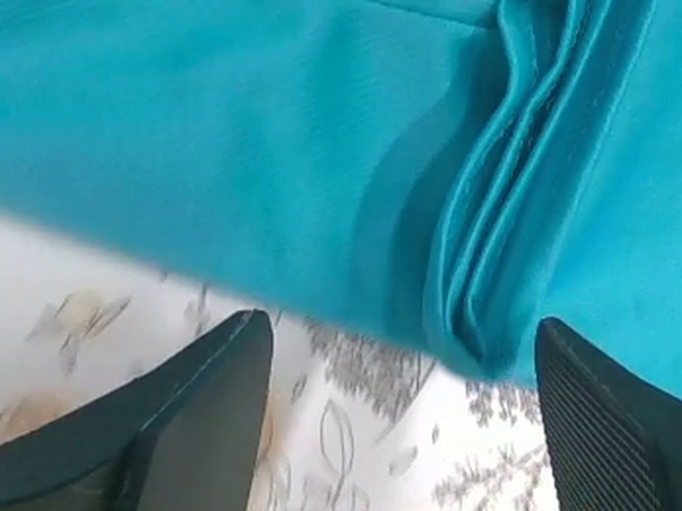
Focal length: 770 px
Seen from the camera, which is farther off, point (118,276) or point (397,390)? Point (397,390)
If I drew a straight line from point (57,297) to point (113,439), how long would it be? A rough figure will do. 9 centimetres
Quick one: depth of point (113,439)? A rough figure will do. 9 centimetres
